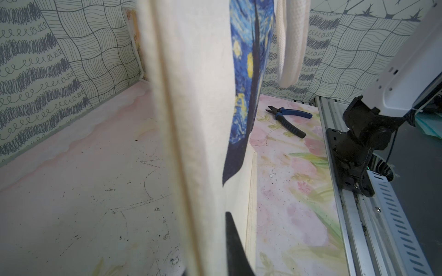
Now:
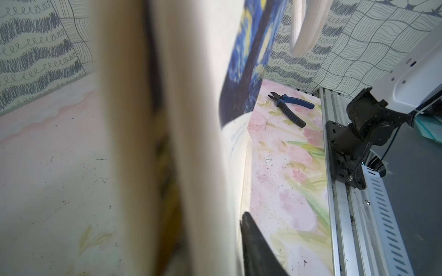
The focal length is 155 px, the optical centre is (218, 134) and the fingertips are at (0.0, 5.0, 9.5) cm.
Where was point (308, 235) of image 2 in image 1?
[321, 250]
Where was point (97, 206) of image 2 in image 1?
[108, 238]
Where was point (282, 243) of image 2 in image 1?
[295, 261]
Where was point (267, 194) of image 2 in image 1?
[274, 210]
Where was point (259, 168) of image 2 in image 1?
[263, 184]
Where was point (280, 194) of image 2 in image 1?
[287, 208]
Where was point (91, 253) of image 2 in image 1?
out of view
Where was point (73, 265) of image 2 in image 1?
out of view
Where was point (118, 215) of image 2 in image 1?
[128, 246]
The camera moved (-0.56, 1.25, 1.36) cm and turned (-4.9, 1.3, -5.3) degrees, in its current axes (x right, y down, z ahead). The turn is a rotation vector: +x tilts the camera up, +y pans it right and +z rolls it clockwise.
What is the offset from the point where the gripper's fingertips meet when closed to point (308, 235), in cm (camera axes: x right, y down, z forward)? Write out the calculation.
Same point in image 1: (321, 250)
Lens distortion: small
Without the rotation = (321, 250) rotated by (4.9, -1.3, 5.3) degrees = (300, 237)
Shift in x = 300 − 308 = -8 px, too small to triangulate
Estimated depth ≈ 27.4 cm
Right of the camera ≈ 16.0 cm
Down from the camera ≈ 16.9 cm
From the fingertips = (right, down, depth) − fingertips = (16.0, 16.9, 27.4) − (0.0, 5.0, 9.5) = (16.0, 11.9, 17.9) cm
Would closing now pinch that exact spot? no
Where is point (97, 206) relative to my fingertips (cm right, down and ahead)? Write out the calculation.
Same point in image 1: (108, 238)
Lens distortion: small
Without the rotation = (108, 238) rotated by (4.9, -1.3, 5.3) degrees = (100, 211)
Shift in y = 211 − 206 = 5 px, too small to triangulate
Estimated depth ≈ 25.6 cm
Right of the camera ≈ -19.9 cm
Down from the camera ≈ 11.2 cm
From the fingertips = (right, down, depth) − fingertips = (-19.9, 11.2, 25.6) − (0.0, 5.0, 9.5) = (-19.9, 6.2, 16.1) cm
Would closing now pinch that exact spot? no
